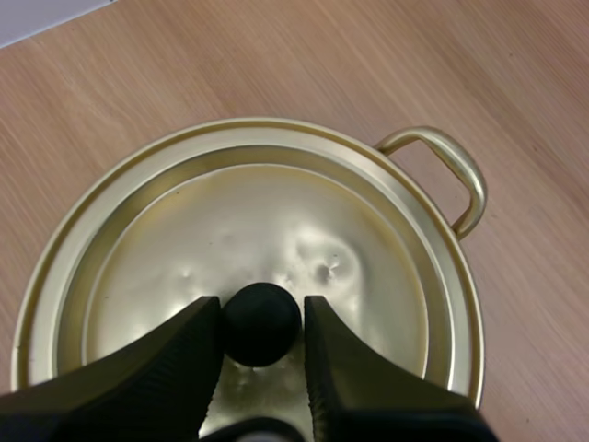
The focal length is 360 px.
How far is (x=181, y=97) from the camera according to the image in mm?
234

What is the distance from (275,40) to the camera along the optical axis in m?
0.253

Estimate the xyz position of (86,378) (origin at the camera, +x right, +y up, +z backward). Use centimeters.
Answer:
(-4.0, -2.9, -6.5)

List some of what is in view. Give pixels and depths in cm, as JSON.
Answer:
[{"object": "bare table", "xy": [515, 74], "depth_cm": 27.2}, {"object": "dented lid", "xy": [277, 221], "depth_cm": 15.0}]

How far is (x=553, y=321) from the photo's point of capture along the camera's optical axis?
0.228m

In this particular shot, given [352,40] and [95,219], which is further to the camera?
[352,40]

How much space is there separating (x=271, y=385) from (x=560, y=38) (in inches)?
13.41

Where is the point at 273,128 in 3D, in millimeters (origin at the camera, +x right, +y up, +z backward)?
(-12, 40, -156)

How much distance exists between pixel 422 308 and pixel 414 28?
223 millimetres

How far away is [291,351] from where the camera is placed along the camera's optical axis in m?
0.128

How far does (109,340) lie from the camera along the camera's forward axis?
0.135 metres

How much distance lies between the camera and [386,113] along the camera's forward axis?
0.250 meters

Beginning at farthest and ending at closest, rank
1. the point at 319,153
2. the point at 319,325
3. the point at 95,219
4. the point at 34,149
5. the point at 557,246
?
the point at 557,246 > the point at 34,149 > the point at 319,153 > the point at 95,219 > the point at 319,325

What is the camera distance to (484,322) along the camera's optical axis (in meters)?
0.222

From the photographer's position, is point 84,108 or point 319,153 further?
point 84,108

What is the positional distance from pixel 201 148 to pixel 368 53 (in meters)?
0.170

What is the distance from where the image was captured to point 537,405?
21.4 cm
